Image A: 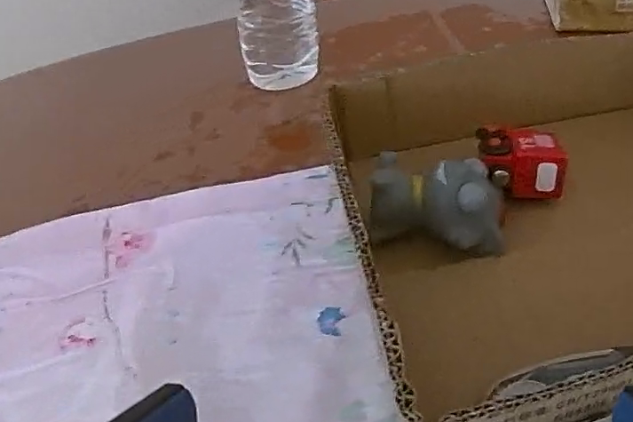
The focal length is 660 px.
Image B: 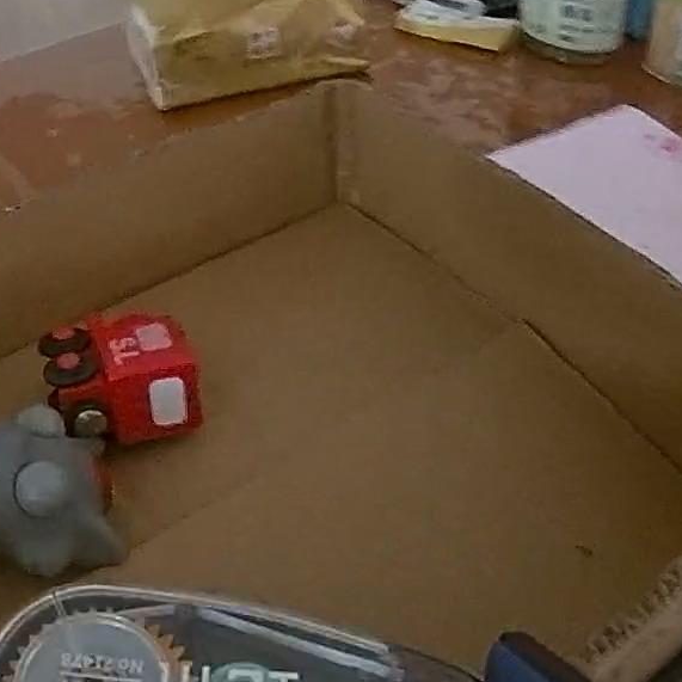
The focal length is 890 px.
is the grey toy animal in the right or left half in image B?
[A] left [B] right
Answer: A
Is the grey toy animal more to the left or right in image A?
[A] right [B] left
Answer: A
